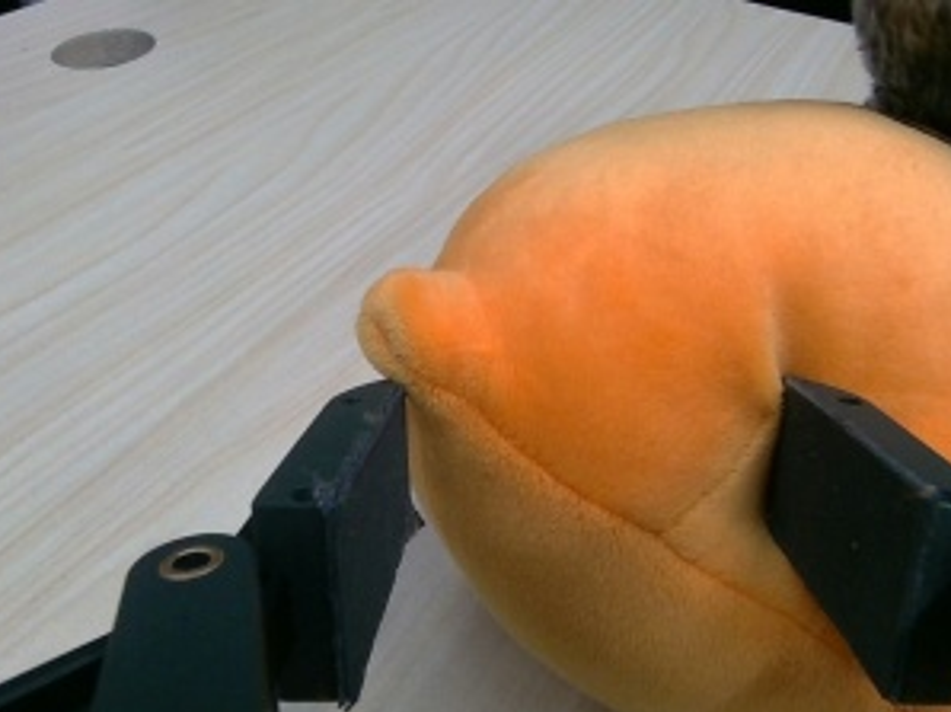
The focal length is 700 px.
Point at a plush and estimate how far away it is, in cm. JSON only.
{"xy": [748, 320], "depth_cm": 9.4}
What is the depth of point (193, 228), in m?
0.254
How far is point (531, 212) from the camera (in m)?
0.100
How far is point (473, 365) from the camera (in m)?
0.095
